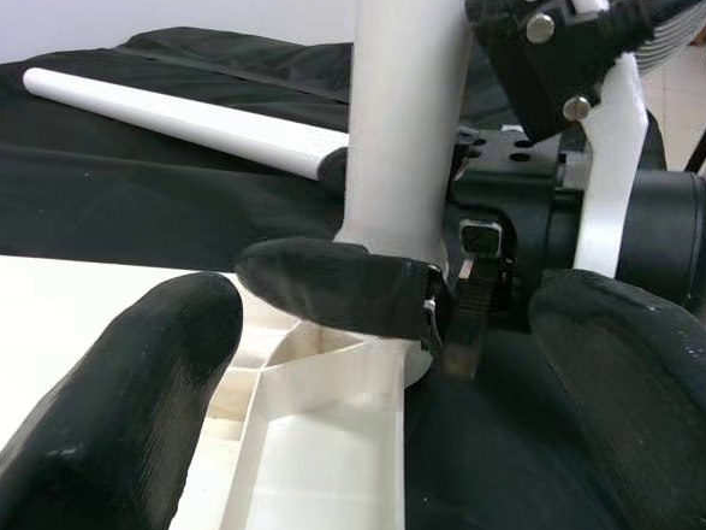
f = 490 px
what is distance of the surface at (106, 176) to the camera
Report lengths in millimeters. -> 317
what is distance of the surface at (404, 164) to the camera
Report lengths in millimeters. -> 160
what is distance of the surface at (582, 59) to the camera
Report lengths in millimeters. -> 111
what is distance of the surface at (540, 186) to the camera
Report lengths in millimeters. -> 132
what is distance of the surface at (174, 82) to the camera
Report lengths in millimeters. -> 453
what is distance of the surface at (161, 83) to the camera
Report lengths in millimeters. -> 448
